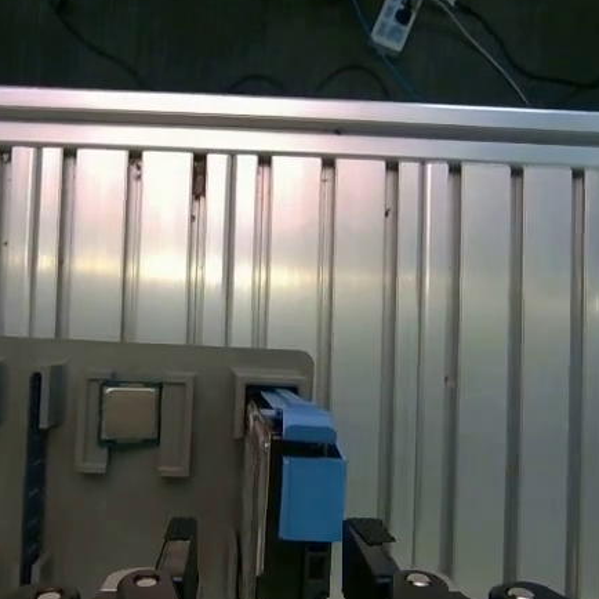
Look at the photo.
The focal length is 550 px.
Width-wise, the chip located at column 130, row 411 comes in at 3.2 cm.
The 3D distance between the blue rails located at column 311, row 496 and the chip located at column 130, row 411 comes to 16.3 cm.
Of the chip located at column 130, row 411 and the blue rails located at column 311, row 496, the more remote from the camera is the chip.
